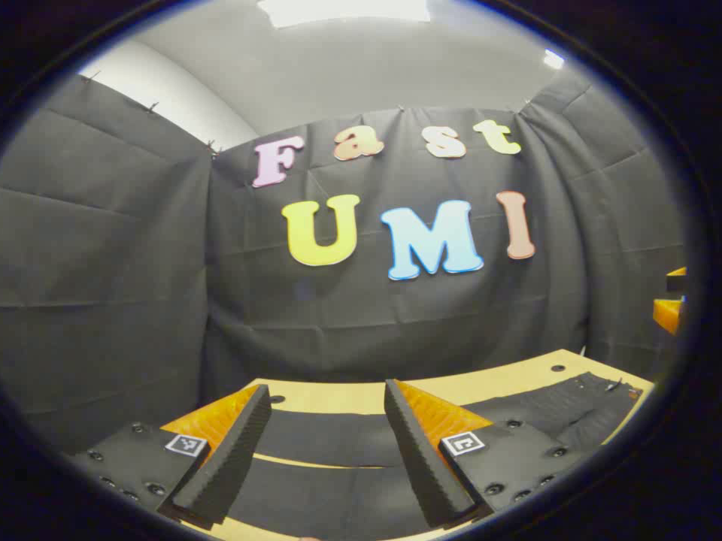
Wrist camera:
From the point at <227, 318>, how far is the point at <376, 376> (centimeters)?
Looks like 91.4 cm.
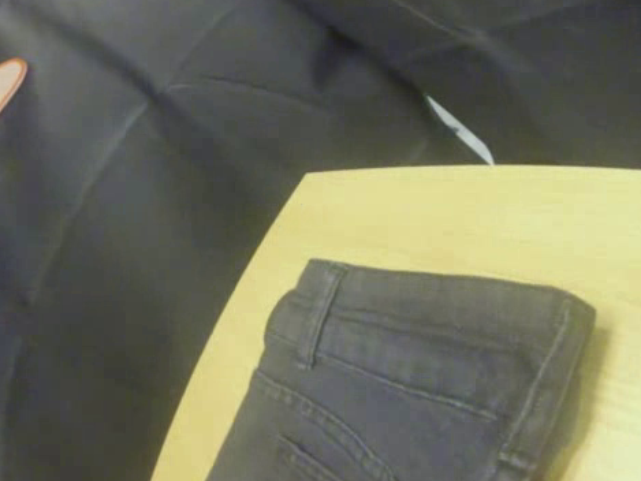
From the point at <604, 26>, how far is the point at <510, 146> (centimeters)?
Looks like 30.3 cm.
